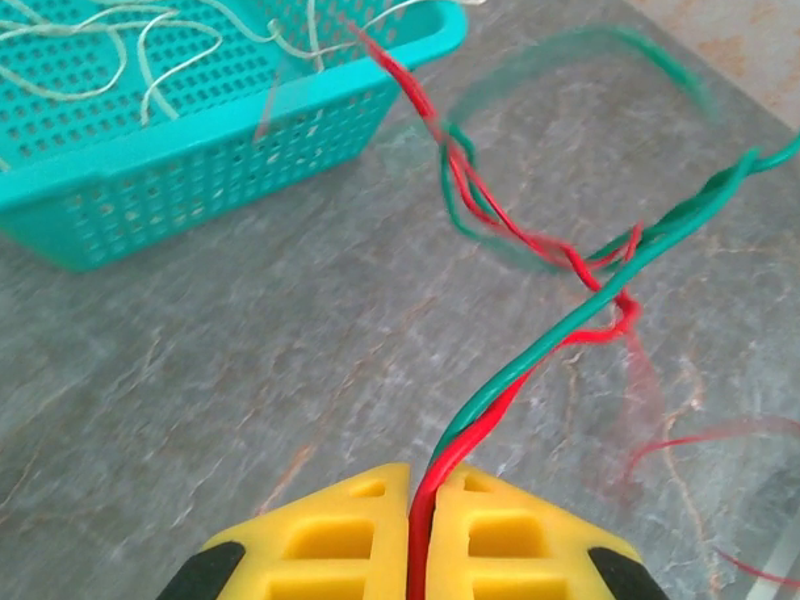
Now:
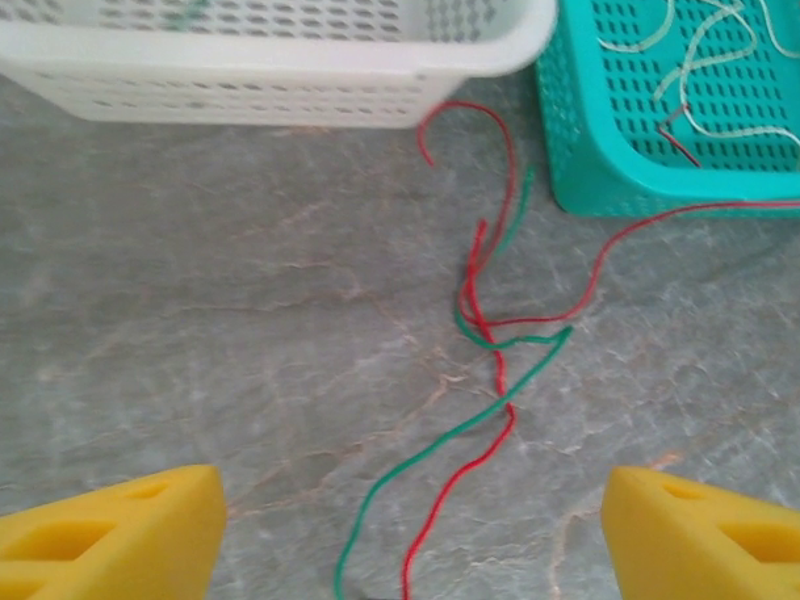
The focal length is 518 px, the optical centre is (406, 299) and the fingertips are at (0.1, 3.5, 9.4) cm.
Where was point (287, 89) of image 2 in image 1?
out of view
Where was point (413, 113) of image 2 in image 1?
out of view
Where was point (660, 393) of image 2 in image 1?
[264, 396]
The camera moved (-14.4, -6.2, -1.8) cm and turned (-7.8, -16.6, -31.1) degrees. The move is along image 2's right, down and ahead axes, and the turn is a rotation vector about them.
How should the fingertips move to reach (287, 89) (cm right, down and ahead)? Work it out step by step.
Same point in image 1: out of view, so can't triangulate
Estimated depth ≈ 22.6 cm
Right of the camera = (x - centre x) · depth / focal length = (287 - 406) · 22.6 / 518 = -5.2 cm
Down from the camera = (y - centre y) · depth / focal length = (89 - 299) · 22.6 / 518 = -9.2 cm
From the fingertips = (right, down, depth) - fingertips = (-5.2, -9.2, 22.6) - (0.1, 3.5, 9.4) = (-5.3, -12.7, 13.2) cm
Between the fingers? no
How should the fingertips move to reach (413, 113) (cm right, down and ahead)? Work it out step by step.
Same point in image 1: out of view, so can't triangulate
Estimated depth ≈ 26.8 cm
Right of the camera = (x - centre x) · depth / focal length = (413 - 406) · 26.8 / 518 = 0.4 cm
Down from the camera = (y - centre y) · depth / focal length = (113 - 299) · 26.8 / 518 = -9.6 cm
From the fingertips = (right, down, depth) - fingertips = (0.4, -9.6, 26.8) - (0.1, 3.5, 9.4) = (0.3, -13.1, 17.4) cm
Between the fingers? no
